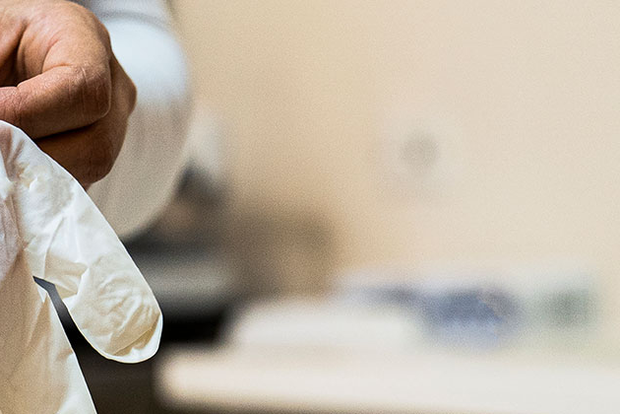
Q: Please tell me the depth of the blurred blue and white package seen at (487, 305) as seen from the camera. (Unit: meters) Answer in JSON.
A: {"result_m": 1.21}
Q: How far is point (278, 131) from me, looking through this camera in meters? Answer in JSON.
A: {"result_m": 1.57}
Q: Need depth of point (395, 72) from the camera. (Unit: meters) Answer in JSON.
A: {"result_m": 1.38}
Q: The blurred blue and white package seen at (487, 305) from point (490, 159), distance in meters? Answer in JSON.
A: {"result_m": 0.15}
